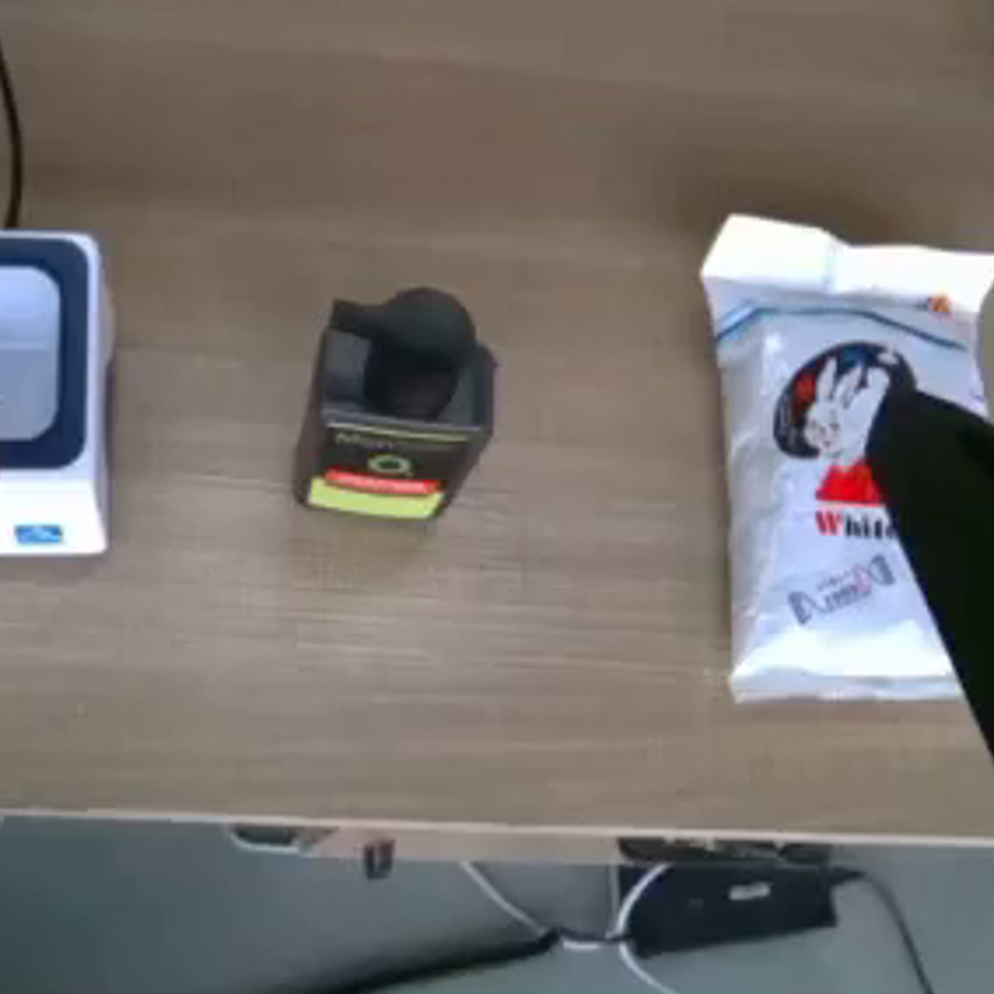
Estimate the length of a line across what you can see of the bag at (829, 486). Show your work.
Physical size ≈ 20.1 cm
Edge pixels: (806, 694), (857, 249)
Size in the image = √((857 - 806)² + (694 - 249)²) = 448 px
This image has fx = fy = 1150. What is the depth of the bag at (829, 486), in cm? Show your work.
Distance from the camera = focal length · physical size / size in the image = 1150 · 20.1 / 448 = 51.6 cm
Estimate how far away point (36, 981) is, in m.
1.103
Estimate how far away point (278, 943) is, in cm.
114.8
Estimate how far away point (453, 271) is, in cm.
52.8
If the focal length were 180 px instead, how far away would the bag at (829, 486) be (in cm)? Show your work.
Distance from the camera = focal length · physical size / size in the image = 180 · 20.1 / 448 = 8.1 cm
